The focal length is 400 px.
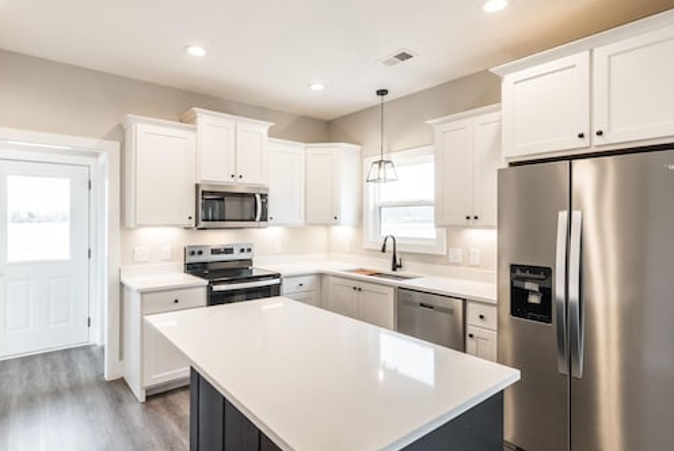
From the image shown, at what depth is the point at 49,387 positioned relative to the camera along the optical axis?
3255 millimetres

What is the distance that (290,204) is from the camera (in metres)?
4.40

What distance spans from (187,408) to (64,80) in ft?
9.32

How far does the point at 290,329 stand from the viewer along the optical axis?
76.4 inches

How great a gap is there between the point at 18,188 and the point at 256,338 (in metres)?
3.72

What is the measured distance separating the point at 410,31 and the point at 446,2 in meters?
0.40

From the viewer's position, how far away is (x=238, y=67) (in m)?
3.33

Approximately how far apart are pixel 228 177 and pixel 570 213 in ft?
9.19

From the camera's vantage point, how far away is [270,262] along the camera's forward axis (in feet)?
14.8

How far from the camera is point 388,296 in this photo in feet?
11.5

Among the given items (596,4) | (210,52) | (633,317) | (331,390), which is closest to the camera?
(331,390)

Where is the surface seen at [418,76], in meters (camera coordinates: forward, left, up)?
(3.64, -0.72, 1.34)

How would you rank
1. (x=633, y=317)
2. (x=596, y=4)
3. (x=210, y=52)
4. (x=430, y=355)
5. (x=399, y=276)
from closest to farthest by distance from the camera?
(x=430, y=355) < (x=633, y=317) < (x=596, y=4) < (x=210, y=52) < (x=399, y=276)

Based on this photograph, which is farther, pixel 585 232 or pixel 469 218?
pixel 469 218

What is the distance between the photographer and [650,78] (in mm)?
2089

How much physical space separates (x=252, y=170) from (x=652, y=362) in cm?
328

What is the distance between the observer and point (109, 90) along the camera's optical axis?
3388 mm

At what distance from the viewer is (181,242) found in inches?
150

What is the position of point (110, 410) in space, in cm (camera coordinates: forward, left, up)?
(290, 173, -141)

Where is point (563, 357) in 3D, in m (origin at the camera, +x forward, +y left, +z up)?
(2.22, -1.21, -0.71)

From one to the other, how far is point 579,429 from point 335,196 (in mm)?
3010

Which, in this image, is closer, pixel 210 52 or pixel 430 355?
pixel 430 355

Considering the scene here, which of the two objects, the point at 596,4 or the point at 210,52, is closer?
the point at 596,4
